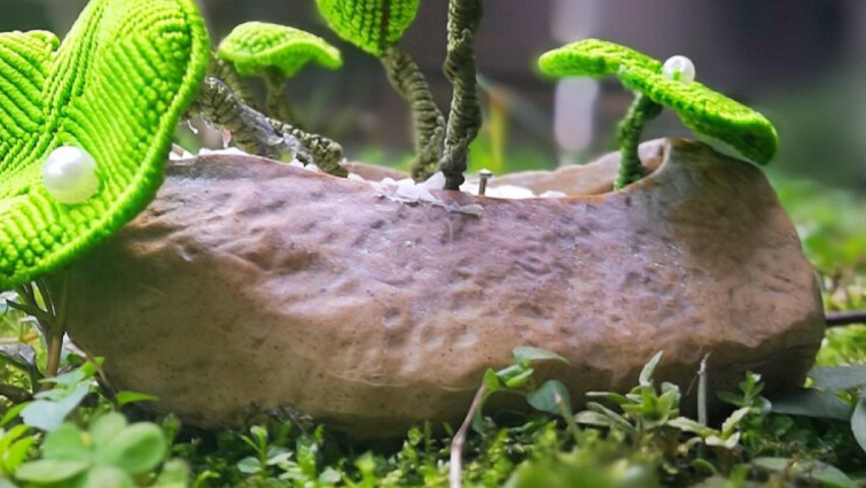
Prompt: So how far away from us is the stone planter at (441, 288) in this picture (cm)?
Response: 38.5 centimetres

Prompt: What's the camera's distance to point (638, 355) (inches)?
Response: 15.2 inches

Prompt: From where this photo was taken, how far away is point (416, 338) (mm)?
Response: 378 millimetres

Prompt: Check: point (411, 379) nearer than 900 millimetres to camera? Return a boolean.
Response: true

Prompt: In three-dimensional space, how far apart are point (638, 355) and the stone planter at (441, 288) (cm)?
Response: 4.0 centimetres

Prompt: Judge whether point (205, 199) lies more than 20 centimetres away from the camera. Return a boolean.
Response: true

